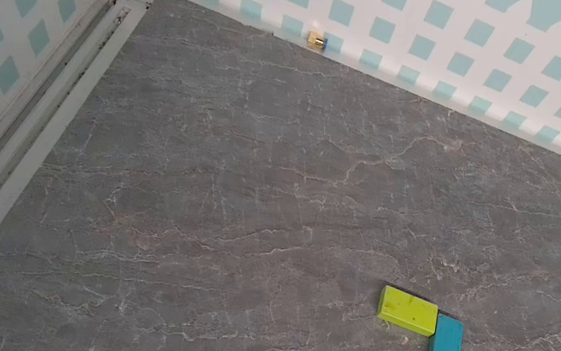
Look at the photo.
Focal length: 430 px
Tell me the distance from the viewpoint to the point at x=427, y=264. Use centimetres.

The depth is 46.1cm.

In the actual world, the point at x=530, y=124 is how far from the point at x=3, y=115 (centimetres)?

That's roughly 69.0cm.

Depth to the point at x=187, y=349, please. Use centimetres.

The camera is 37.8cm from the point at x=187, y=349.

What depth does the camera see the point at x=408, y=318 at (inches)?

16.1in.

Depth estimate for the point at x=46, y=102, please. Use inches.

19.8in or so.

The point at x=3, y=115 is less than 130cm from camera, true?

Yes

